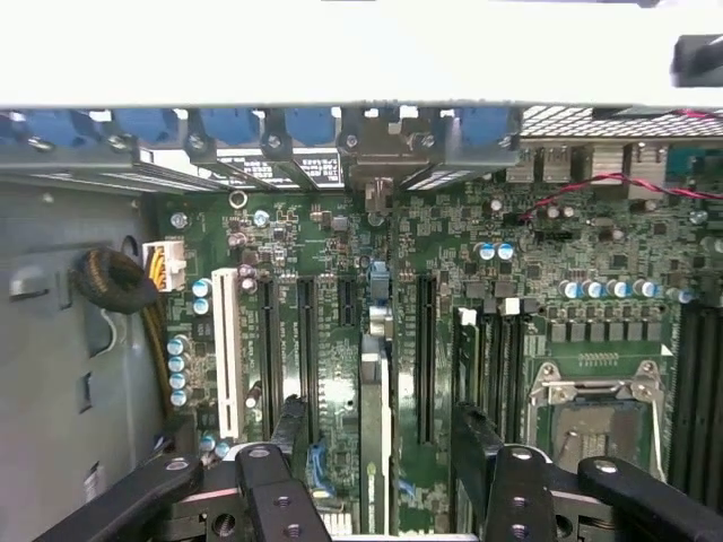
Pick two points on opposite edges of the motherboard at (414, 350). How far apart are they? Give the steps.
Physical size ≈ 27.4 cm
Opposite edges: (171, 381), (681, 316)
Apparent size = √((681 − 171)² + (381 − 316)²) = 514 px
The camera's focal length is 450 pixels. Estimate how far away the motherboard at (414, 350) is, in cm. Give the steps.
Distance from the camera = focal length × physical size ÷ apparent size = 450 × 27.4 ÷ 514 = 24.0 cm
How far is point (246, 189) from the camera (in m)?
0.23
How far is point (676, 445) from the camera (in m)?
0.25
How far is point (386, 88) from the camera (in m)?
0.08
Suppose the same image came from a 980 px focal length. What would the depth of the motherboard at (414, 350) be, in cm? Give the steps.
Distance from the camera = focal length × physical size ÷ apparent size = 980 × 27.4 ÷ 514 = 52.2 cm
